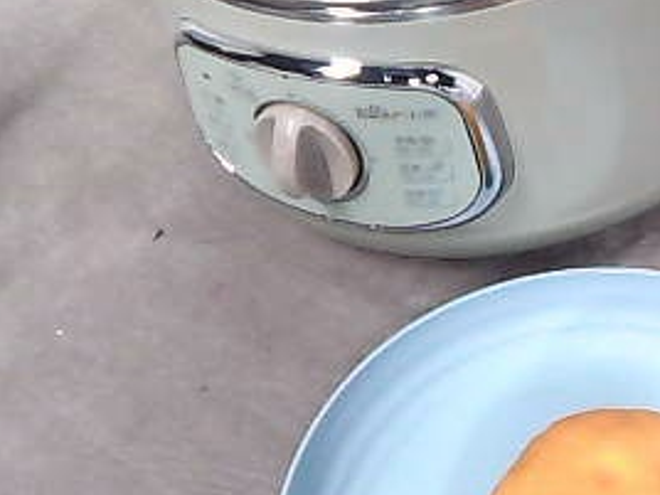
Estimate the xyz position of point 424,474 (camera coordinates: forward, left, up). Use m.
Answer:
(0.376, -0.033, -0.078)

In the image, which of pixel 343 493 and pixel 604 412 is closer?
pixel 604 412

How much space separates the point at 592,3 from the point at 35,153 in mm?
296

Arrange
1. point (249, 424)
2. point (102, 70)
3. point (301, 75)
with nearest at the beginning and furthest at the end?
point (301, 75) < point (249, 424) < point (102, 70)

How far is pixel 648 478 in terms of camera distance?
0.301m

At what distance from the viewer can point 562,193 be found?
375 millimetres

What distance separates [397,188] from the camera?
368 mm

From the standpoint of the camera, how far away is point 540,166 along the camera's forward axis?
1.190ft

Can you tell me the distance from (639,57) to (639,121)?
2.6 centimetres

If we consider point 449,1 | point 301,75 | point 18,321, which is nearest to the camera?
point 449,1

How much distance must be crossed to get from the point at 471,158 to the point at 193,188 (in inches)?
6.78

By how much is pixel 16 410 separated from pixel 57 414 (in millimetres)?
19

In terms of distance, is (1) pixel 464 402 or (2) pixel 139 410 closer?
(1) pixel 464 402

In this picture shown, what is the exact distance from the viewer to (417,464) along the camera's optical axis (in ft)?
1.242

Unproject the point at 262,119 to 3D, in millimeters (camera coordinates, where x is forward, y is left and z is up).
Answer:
(366, 22, 42)

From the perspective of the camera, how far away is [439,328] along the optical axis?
392mm

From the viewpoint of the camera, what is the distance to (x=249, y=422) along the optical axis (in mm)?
410

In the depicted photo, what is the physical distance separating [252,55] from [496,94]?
77 mm

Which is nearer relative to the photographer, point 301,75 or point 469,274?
point 301,75

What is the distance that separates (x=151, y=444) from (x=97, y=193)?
0.136m

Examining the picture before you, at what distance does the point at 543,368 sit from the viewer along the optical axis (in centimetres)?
38.8

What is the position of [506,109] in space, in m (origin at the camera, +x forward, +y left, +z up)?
(0.344, -0.053, 0.042)

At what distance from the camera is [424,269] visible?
433 mm
